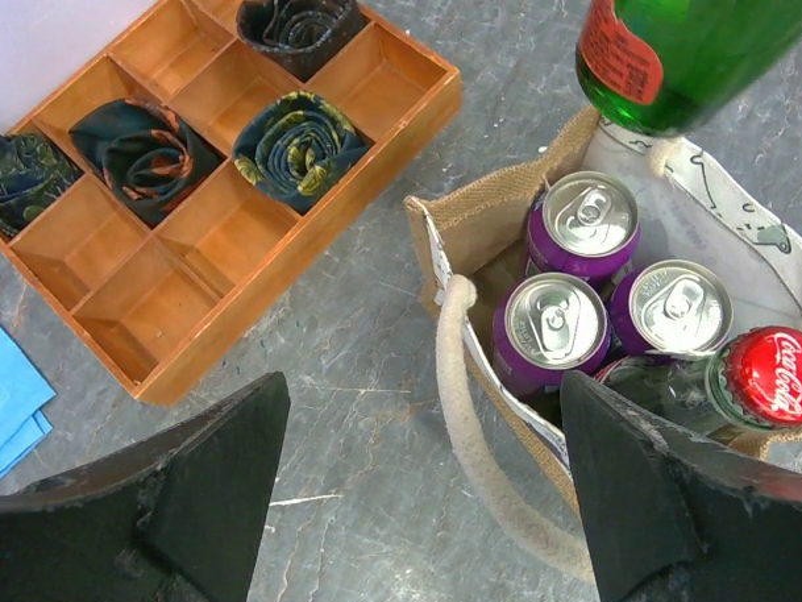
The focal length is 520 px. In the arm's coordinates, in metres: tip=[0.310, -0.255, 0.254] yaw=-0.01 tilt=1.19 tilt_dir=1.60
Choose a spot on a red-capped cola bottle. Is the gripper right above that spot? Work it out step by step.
Red-capped cola bottle: pixel (782, 373)
Spot straight below the gripper: (428, 394)
Error right in the picture ≈ 0.096 m
Error up in the picture ≈ -0.002 m
Picture right, in the arm's axes = (cos(yaw), sin(yaw)) = (cos(-0.01), sin(-0.01)) = (1.000, -0.010)
Picture up, in the arm's axes = (-sin(yaw), cos(yaw)) = (0.010, 1.000)
Move = error right × picture right + error up × picture up = 0.096 × (1.000, -0.010) + (-0.002) × (0.010, 1.000) = (0.096, -0.003) m
New position = tip + move = (0.310, -0.255) + (0.096, -0.003) = (0.406, -0.258) m
Distance to move = √(0.096² + (-0.003)²) = 0.096 m
Lined up (within 0.02 m)? 0.096 ≥ 0.02, so no
